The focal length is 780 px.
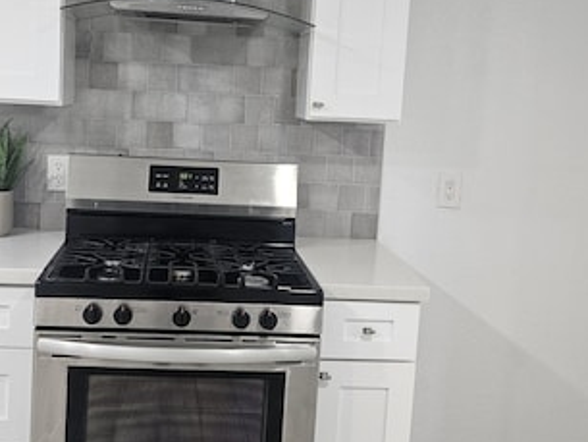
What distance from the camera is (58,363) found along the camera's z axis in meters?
2.09

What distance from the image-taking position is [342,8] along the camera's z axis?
2555 mm

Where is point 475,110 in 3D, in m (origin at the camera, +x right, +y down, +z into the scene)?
(0.68, -0.42, 2.97)

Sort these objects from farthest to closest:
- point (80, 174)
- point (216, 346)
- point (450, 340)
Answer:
point (450, 340)
point (80, 174)
point (216, 346)

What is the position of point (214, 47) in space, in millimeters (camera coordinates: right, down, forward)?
(-291, -636, 2814)

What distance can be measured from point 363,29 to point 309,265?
31.4 inches

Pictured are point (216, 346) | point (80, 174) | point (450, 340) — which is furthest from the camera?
point (450, 340)

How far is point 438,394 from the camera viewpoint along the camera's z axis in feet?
10.2

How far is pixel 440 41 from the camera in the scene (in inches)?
115

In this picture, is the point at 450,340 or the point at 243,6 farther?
the point at 450,340

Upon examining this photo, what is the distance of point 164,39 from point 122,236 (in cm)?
74

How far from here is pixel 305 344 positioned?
2.18 metres

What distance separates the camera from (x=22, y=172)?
9.06 ft

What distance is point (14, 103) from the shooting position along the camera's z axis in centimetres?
260

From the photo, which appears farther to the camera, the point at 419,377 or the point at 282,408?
the point at 419,377

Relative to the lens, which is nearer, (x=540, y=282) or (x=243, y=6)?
(x=243, y=6)

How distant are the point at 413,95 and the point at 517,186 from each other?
1.75ft

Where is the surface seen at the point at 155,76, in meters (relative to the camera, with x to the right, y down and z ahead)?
(-0.51, -0.53, 2.81)

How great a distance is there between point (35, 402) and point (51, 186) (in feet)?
3.05

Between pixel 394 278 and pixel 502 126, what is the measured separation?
91cm

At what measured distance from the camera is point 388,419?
2.41 meters

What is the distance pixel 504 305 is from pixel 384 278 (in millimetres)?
872

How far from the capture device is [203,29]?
9.20 ft
